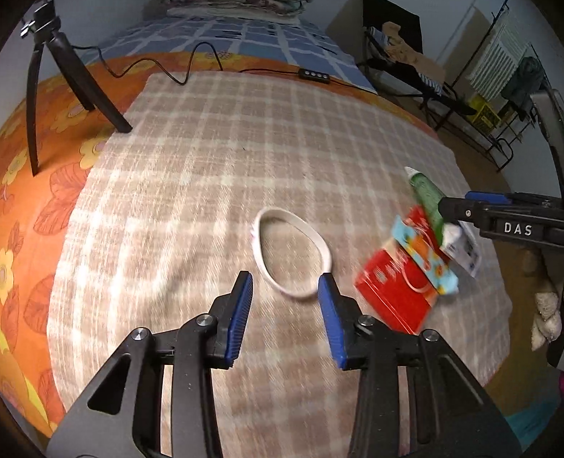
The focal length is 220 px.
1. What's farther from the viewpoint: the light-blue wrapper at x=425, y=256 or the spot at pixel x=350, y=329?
light-blue wrapper at x=425, y=256
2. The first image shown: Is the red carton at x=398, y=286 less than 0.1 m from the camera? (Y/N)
N
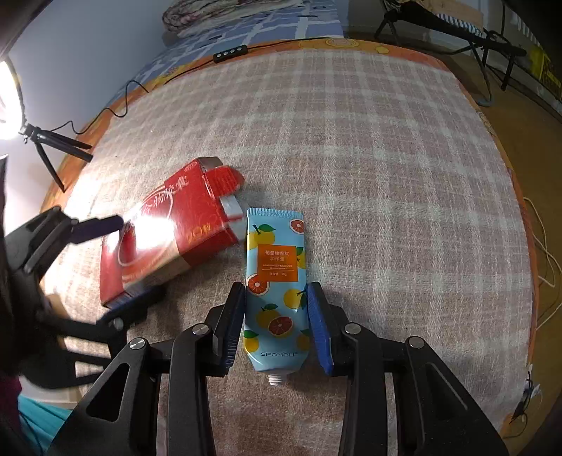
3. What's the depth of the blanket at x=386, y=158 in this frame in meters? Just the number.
0.150
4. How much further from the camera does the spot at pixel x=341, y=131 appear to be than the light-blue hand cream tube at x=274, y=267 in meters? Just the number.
0.044
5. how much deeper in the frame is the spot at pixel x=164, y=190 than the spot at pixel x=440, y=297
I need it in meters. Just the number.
0.052
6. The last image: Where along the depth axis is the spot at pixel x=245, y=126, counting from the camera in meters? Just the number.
0.195
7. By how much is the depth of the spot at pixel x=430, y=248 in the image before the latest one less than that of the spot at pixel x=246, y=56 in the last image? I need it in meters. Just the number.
0.109
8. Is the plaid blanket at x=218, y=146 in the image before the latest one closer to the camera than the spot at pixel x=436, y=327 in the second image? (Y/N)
N
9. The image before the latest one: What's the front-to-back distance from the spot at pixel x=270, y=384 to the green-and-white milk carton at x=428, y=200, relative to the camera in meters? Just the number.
0.077
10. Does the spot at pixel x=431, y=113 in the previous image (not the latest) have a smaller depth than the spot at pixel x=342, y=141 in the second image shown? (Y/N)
N
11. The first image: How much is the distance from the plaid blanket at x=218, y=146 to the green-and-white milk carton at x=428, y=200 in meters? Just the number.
0.232
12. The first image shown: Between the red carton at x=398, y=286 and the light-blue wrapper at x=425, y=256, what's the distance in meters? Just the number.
0.045
